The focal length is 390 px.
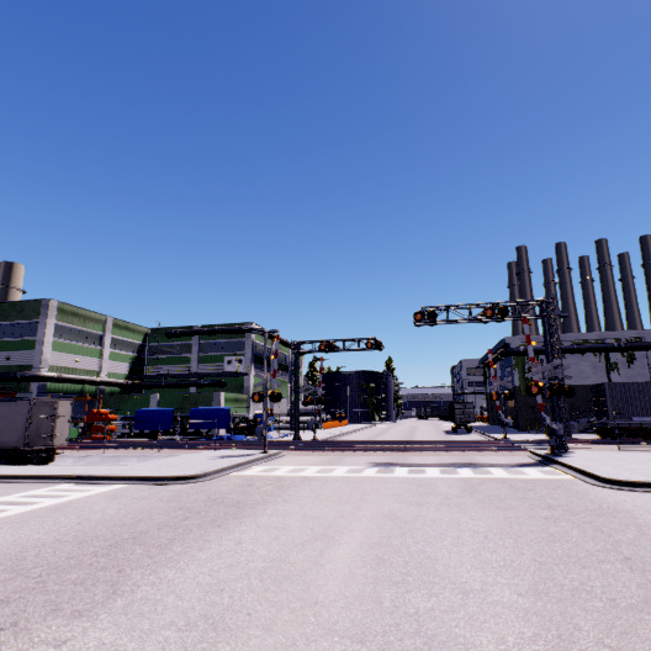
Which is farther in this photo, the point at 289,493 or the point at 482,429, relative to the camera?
the point at 482,429

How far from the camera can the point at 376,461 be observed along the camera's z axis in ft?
69.4

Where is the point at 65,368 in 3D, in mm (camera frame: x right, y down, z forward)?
(-28767, 4987, 45860)

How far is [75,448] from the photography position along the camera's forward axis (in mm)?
30014

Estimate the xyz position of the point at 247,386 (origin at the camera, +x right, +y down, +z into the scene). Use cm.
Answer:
(-1038, 852, 5395)

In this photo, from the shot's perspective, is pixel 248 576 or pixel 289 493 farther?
pixel 289 493

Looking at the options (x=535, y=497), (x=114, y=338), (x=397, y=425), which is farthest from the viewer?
(x=397, y=425)

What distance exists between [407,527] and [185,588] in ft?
16.5

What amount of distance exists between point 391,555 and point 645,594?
3937 mm

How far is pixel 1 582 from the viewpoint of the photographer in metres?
6.82

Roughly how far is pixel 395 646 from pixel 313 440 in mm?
28839

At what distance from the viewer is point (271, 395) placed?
25095 millimetres

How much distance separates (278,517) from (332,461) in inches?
460

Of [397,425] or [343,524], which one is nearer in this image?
[343,524]

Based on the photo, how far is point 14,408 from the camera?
76.1 feet

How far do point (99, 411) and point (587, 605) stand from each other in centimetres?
4335

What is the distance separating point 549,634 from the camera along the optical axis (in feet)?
14.9

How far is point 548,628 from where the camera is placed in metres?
4.66

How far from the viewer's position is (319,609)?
5.39 m

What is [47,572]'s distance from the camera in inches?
282

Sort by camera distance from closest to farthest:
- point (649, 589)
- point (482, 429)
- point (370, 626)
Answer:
point (370, 626)
point (649, 589)
point (482, 429)

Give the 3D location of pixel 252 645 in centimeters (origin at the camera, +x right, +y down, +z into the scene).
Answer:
(-85, 380, 463)

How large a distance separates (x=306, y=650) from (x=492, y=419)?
200 ft
